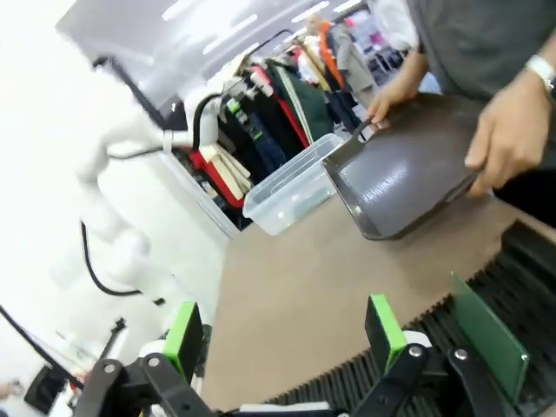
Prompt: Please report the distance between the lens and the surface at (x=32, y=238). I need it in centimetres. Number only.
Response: 201.8

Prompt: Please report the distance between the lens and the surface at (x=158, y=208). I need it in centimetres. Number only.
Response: 196.6

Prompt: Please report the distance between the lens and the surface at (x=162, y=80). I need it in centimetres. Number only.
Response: 477.7

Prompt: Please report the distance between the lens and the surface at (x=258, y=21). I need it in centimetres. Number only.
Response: 536.7

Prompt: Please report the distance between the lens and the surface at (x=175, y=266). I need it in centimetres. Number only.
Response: 211.4

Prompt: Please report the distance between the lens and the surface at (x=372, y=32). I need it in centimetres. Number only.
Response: 745.5

